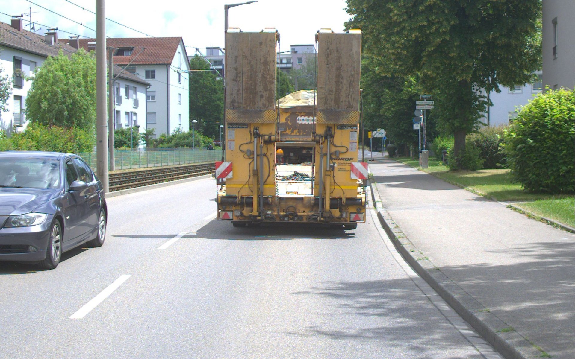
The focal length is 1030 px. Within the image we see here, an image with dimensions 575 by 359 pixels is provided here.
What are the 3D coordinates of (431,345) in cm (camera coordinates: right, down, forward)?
(114, 132, 800)

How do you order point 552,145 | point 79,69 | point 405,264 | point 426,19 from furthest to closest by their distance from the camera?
1. point 79,69
2. point 426,19
3. point 552,145
4. point 405,264

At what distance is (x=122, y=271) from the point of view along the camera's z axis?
1205cm

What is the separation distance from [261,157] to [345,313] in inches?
291

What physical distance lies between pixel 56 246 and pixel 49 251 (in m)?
0.14

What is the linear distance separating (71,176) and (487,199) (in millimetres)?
13214

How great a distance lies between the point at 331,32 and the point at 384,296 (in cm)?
699

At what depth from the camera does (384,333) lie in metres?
8.51

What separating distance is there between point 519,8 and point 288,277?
3571cm

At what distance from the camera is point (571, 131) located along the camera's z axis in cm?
2499

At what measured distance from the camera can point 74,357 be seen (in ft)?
24.0

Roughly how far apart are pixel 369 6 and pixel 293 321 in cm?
3675

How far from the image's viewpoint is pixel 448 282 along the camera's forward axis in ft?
35.9

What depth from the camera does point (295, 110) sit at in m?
27.9

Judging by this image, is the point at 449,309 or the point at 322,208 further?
the point at 322,208

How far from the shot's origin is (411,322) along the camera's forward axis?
9.03m

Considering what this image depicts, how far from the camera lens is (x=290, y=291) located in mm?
10717

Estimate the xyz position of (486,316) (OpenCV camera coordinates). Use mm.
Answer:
(1729, 1202, 8824)

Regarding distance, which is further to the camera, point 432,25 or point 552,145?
point 432,25

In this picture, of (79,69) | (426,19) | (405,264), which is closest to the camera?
(405,264)

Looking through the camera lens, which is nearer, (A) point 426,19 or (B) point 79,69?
(A) point 426,19

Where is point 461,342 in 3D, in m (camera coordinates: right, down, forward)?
(1.40, 1.32, 8.16)

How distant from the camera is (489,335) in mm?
8434
